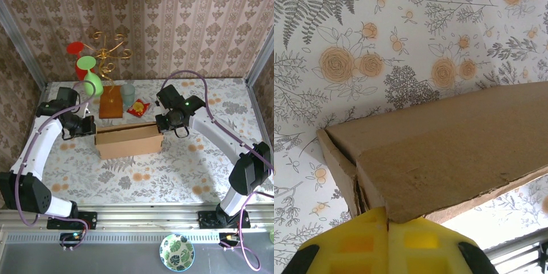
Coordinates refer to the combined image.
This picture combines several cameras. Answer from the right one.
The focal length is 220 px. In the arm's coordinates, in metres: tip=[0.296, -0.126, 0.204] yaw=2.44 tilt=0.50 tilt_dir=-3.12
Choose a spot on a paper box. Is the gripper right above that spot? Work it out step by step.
Paper box: pixel (457, 143)
Where the gripper would land: (368, 195)
Offset right in the image ≈ 0.052 m
Offset up in the image ≈ 0.025 m
Image right, in the arm's axes = (cos(yaw), sin(yaw)) = (cos(2.44), sin(2.44)) = (-0.764, 0.645)
Image up, in the arm's axes = (-sin(yaw), cos(yaw)) = (-0.645, -0.764)
Move = offset right × image right + offset up × image up = 0.052 × (-0.764, 0.645) + 0.025 × (-0.645, -0.764) = (-0.056, 0.014) m
Target = tip + move = (0.296, -0.126) + (-0.056, 0.014) = (0.240, -0.112) m
Distance to move = √((-0.056)² + 0.014²) = 0.058 m
Lined up (within 0.02 m)? 0.058 ≥ 0.02, so no
